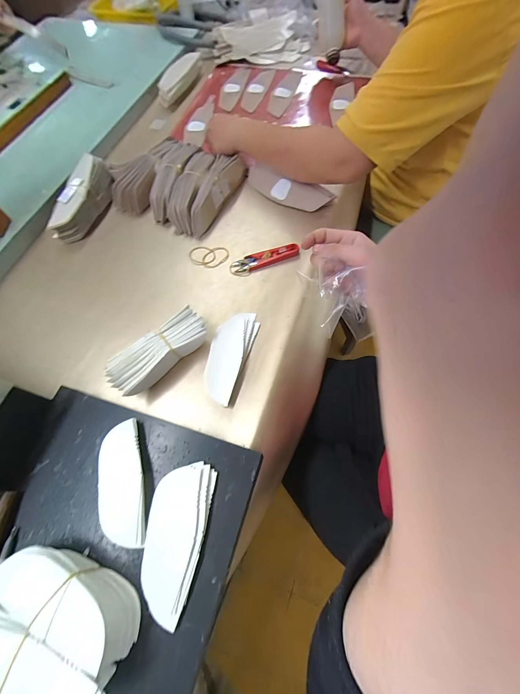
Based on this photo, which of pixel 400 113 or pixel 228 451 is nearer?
pixel 228 451

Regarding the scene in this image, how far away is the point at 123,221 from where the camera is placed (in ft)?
1.883

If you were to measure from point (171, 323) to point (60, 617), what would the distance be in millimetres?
328

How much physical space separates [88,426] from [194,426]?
0.139 meters

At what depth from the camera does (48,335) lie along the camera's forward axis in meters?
0.477

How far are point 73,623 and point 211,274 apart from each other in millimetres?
458

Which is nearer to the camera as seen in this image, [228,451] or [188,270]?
[228,451]

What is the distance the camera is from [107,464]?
1.150ft

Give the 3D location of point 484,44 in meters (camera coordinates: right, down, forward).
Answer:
(0.273, -0.367, 0.361)

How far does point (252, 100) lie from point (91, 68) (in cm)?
61.7

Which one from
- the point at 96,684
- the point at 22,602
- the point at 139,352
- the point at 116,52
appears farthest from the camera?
the point at 116,52

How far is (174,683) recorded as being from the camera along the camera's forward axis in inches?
11.27

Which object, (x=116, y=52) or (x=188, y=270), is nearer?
(x=188, y=270)

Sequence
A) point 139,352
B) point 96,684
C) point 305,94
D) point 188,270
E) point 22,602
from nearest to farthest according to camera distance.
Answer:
point 96,684
point 22,602
point 139,352
point 188,270
point 305,94

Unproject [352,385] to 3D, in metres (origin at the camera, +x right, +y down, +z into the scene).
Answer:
(0.152, 0.063, 0.485)

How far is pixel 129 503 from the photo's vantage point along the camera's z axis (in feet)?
1.119

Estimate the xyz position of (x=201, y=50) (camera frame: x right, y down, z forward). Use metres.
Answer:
(-0.153, -0.775, 0.775)

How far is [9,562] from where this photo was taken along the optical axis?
29.8 centimetres

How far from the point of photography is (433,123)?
0.426 m

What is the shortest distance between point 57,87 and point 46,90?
42mm

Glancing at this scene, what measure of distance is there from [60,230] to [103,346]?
0.808 feet

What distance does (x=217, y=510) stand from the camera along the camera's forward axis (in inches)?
13.50

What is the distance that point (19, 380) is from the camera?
0.449 m
